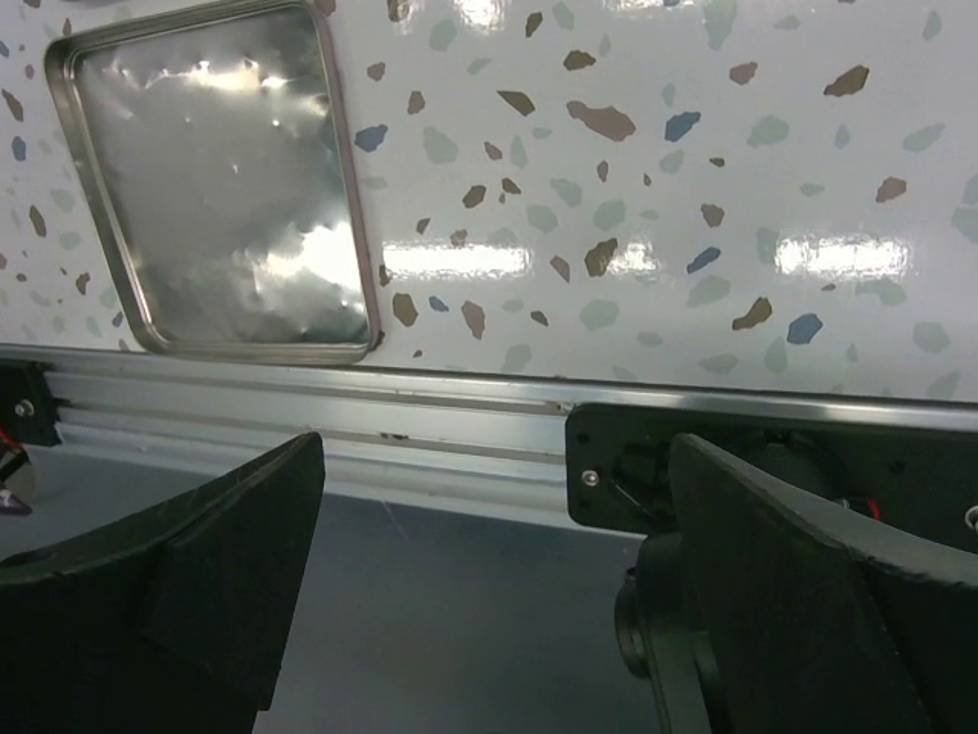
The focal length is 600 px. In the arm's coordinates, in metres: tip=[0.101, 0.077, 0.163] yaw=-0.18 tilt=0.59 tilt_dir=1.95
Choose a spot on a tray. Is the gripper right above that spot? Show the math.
Tray: at (202, 113)
Where the gripper would land: (610, 296)
Error right in the image ≈ -0.227 m
Error up in the image ≈ 0.084 m
Image right, in the arm's axes = (cos(yaw), sin(yaw)) = (cos(-0.18), sin(-0.18)) = (0.984, -0.179)
Image up, in the arm's axes = (-sin(yaw), cos(yaw)) = (0.179, 0.984)
Move = error right × image right + error up × image up = -0.227 × (0.984, -0.179) + 0.084 × (0.179, 0.984) = (-0.208, 0.123) m
Goal = tip + move = (0.101, 0.077) + (-0.208, 0.123) = (-0.107, 0.200) m
Distance to move = √((-0.208)² + 0.123²) = 0.242 m
Lined up (within 0.02 m)? 0.242 ≥ 0.02, so no
